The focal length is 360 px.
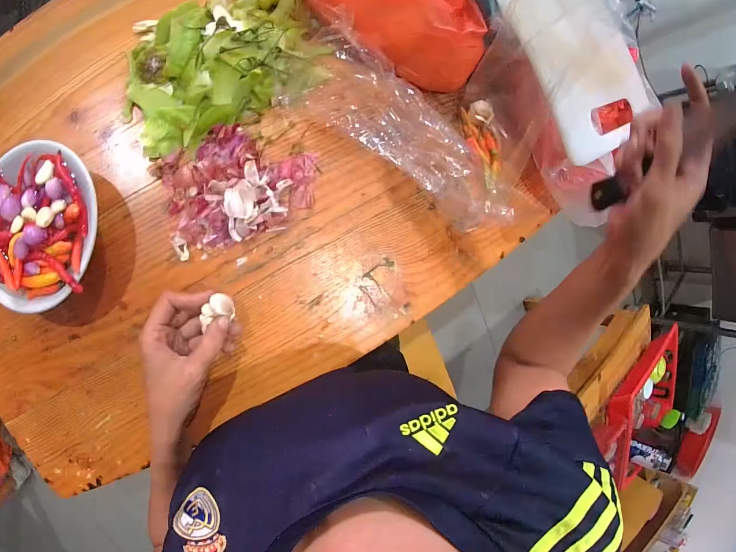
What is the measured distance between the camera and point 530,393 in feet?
1.067

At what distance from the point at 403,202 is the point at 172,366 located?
281 mm

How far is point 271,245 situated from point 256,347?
0.334ft

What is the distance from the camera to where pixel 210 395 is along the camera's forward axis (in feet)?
1.033

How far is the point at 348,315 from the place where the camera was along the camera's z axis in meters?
0.363

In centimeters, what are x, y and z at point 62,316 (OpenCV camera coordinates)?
(-30.1, 4.7, 25.5)

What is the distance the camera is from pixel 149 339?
0.810 ft

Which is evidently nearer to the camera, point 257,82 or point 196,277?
point 257,82

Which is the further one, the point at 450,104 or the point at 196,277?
the point at 450,104

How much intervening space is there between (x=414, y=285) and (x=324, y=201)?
0.132 m

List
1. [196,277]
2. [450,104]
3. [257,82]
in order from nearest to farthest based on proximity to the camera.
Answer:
[257,82]
[196,277]
[450,104]

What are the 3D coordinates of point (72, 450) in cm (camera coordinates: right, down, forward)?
(-31.7, 20.8, 25.6)

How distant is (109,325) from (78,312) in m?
0.038

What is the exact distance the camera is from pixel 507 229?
429 mm

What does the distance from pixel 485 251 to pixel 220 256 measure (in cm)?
30.4

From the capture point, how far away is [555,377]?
1.066ft

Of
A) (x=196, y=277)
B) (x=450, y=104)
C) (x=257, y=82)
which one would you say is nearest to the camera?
(x=257, y=82)

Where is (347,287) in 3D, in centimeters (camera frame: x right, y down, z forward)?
(-2.1, 1.2, 36.3)

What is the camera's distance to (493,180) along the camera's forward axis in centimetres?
40.6

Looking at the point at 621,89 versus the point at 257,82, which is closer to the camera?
the point at 257,82

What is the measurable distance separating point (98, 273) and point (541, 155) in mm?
527

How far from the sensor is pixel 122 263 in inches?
10.96

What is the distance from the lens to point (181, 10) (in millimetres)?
244
